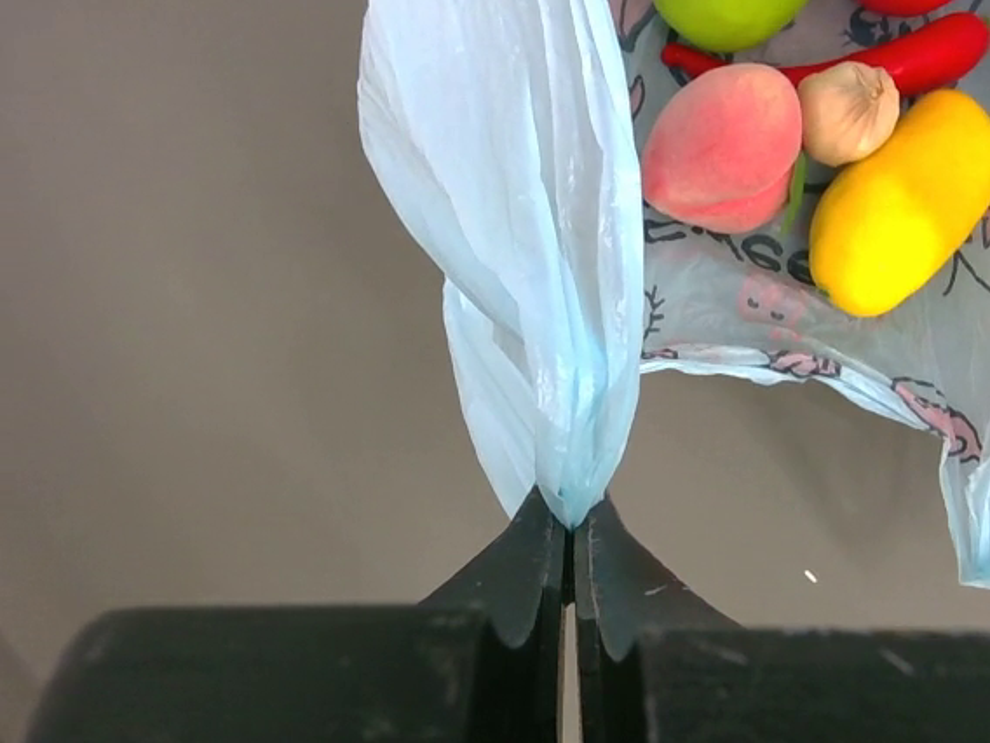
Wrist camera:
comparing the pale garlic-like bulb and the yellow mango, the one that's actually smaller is the pale garlic-like bulb.
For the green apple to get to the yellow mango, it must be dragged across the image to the right.
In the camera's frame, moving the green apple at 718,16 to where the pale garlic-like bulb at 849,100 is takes 5.9 centimeters right, 3.4 centimeters down and 0.5 centimeters forward.
